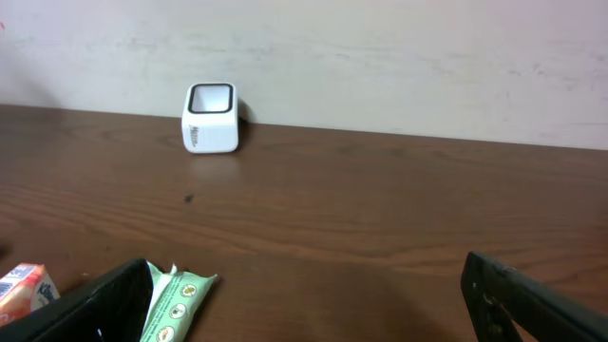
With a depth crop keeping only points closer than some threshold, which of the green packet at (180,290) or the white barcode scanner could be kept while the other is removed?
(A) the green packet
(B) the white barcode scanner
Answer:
(A) the green packet
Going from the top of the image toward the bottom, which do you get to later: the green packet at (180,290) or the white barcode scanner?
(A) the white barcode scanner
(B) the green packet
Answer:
(B) the green packet
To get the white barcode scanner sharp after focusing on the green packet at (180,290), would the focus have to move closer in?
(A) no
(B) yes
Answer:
(A) no
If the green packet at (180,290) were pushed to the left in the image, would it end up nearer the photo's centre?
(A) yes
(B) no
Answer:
(B) no
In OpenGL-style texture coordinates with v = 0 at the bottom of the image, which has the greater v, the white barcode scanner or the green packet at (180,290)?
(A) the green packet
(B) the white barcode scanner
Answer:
(B) the white barcode scanner
